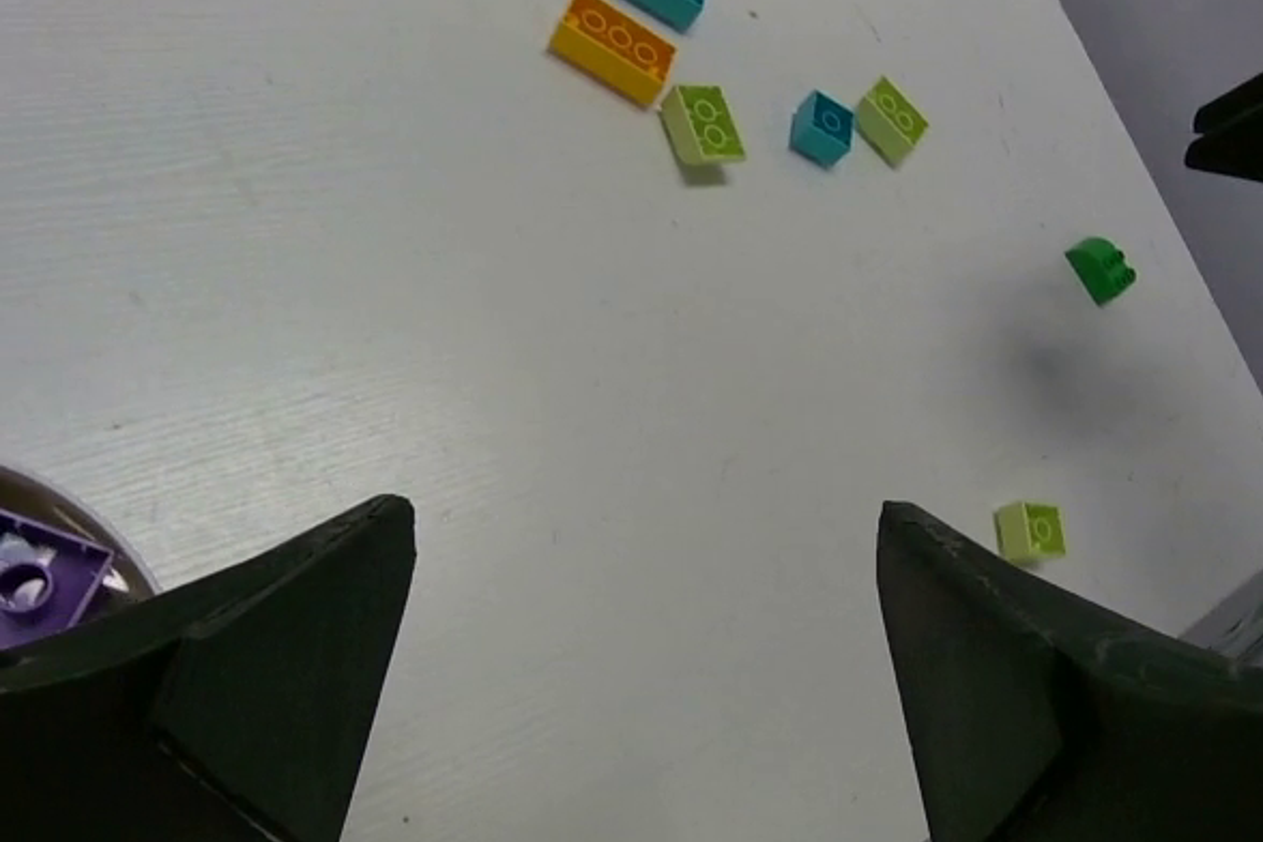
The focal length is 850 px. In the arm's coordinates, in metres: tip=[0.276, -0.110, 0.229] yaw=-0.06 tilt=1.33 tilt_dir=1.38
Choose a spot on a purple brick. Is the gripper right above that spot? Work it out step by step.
Purple brick: pixel (33, 574)
Spot straight below the gripper: (392, 661)
Error right in the picture ~ -0.107 m
Error up in the picture ~ 0.005 m
Picture right, in the arm's axes = (cos(yaw), sin(yaw)) = (cos(-0.06), sin(-0.06)) = (0.998, -0.060)
Picture up, in the arm's axes = (-sin(yaw), cos(yaw)) = (0.060, 0.998)
Move = error right * picture right + error up * picture up = -0.107 * (0.998, -0.060) + 0.005 * (0.060, 0.998) = (-0.106, 0.011) m
Goal = tip + move = (0.276, -0.110) + (-0.106, 0.011) = (0.170, -0.099) m
Distance to move = sqrt((-0.106)**2 + 0.011**2) = 0.107 m
Lined up (within 0.02 m)? 0.107 >= 0.02, so no
